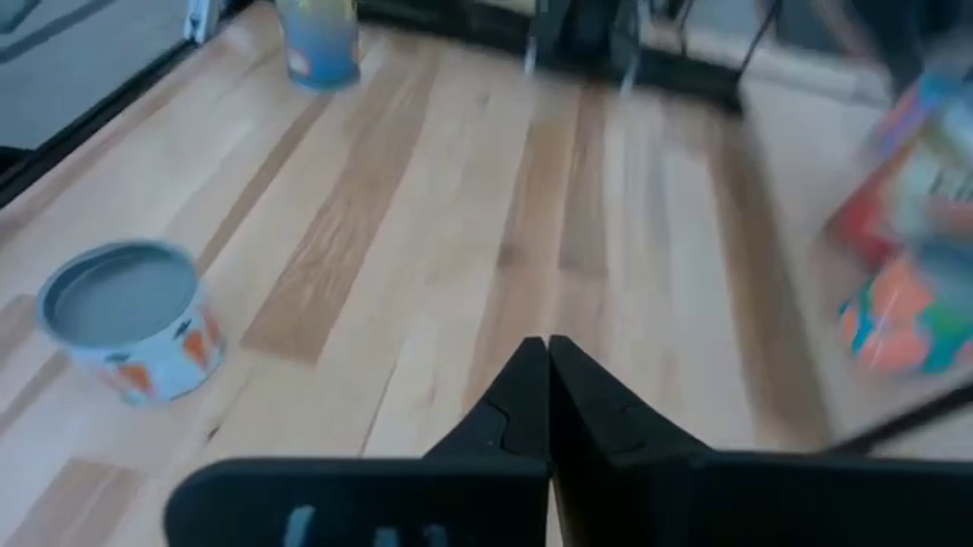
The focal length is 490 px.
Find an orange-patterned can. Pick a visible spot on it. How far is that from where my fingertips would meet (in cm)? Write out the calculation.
Where the fingertips would meet: at (538, 360), depth ≈ 10.9 cm
Orange-patterned can: at (126, 316), depth ≈ 23.5 cm
Forward = object depth - fingertip depth = 23.5 - 10.9 = 12.6 cm
Right of the fingertips ≈ -18.6 cm
Down from the fingertips ≈ 0.1 cm
Distance = √(forward² + right² + down²) = √(12.6² + (-18.6)² + 0.1²) = 22.5 cm
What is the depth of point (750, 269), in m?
0.40
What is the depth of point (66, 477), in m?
0.24
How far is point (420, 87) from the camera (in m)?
0.49
